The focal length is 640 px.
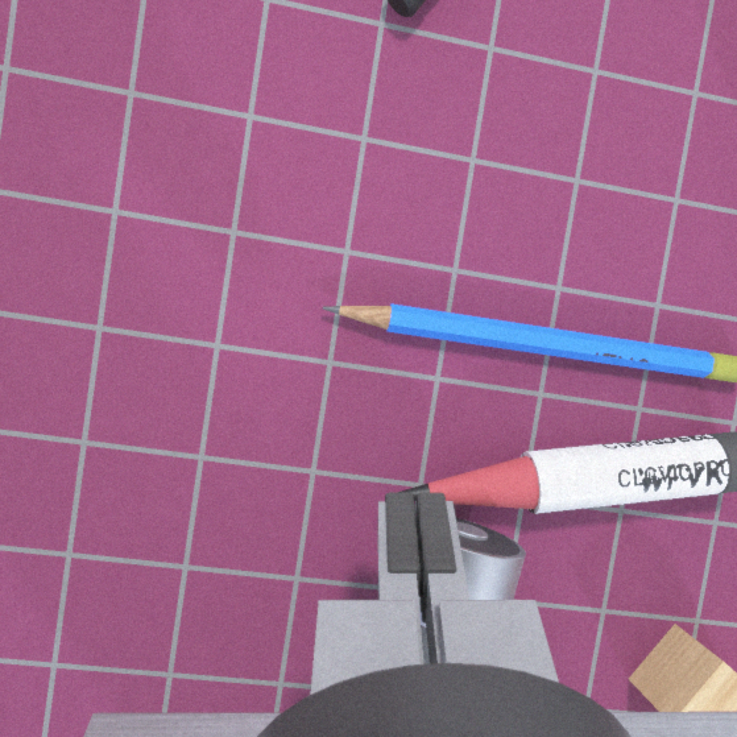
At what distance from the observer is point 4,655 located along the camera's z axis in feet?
0.589

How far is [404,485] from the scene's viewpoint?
0.190m

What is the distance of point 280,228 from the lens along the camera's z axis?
0.593 ft

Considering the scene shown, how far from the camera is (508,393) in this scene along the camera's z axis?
19.2 cm

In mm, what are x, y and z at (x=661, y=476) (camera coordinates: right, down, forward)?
(83, 31, 180)

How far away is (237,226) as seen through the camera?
179 mm

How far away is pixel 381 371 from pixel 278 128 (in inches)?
2.93

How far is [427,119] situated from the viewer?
0.602 ft

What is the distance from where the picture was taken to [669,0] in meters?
0.190

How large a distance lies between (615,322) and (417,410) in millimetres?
67

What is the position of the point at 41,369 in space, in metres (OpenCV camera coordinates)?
(-0.090, 0.000, 0.176)

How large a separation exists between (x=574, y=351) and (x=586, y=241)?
34 mm

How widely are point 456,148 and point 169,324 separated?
0.097 m

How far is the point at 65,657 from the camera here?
18.2 centimetres
